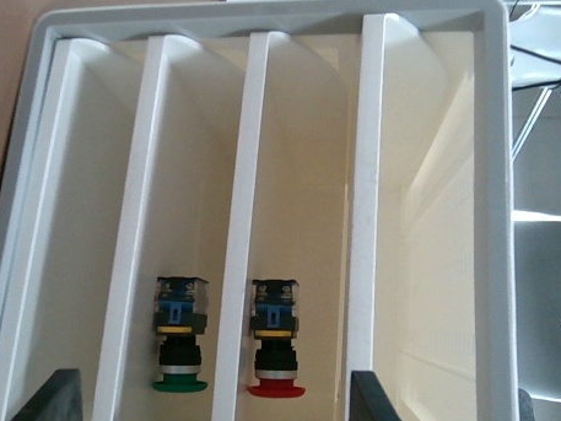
(1) If I'm looking through this camera, how far away is pixel 73,320? Roughly is fine. Answer in a sentence.
Solution: From the lens, pixel 73,320 is about 32 centimeters away.
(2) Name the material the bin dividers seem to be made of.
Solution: Plastic, by the look of it
(3) The green-capped button seen at 181,336 further away than pixel 554,61? Yes or no?
Solution: no
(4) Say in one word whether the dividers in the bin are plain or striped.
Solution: Plain
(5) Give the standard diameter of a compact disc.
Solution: 120 mm (12 cm)
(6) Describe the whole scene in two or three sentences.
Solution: A pale bin with a grey rim is split by upright dividers into long compartments. Two push-button switches, one with a green cap and one with a red cap, lie in neighbouring compartments, and the other compartments look empty. Dark gripper fingertips show at the bottom edge of the view.
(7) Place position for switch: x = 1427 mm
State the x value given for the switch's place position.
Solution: 1427 mm
